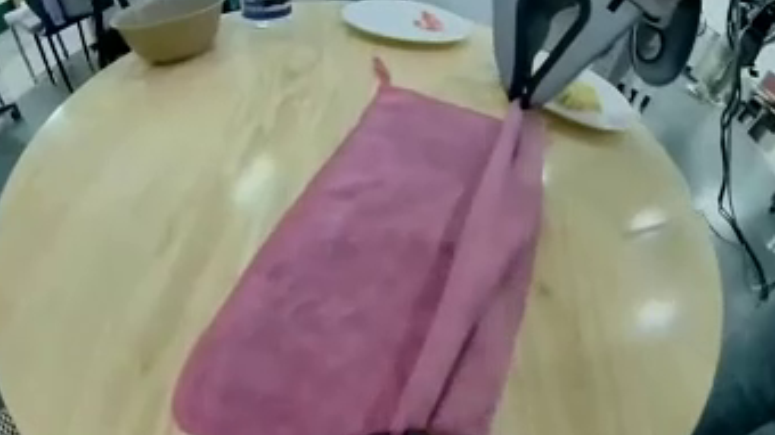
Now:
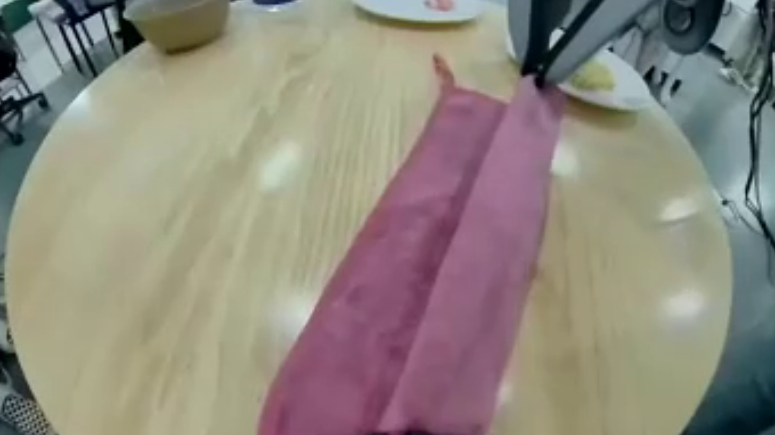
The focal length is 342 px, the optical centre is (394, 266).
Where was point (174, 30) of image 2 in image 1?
[165, 41]
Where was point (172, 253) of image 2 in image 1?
[167, 273]
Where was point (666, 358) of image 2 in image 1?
[664, 365]
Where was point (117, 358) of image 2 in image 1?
[111, 385]
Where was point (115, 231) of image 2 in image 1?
[104, 248]
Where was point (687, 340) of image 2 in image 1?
[680, 347]
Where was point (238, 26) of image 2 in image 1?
[227, 40]
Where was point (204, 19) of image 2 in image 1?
[195, 31]
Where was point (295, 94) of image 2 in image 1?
[289, 110]
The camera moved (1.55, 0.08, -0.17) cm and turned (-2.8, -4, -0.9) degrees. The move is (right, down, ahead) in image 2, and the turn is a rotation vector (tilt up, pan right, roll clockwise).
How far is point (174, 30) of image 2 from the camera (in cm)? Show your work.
Same point in image 1: (165, 41)
Lens distortion: too large to triangulate
Estimated depth: about 25.7 cm
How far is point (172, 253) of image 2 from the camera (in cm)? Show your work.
Same point in image 1: (167, 273)
Lens distortion: too large to triangulate
Estimated depth: about 17.1 cm
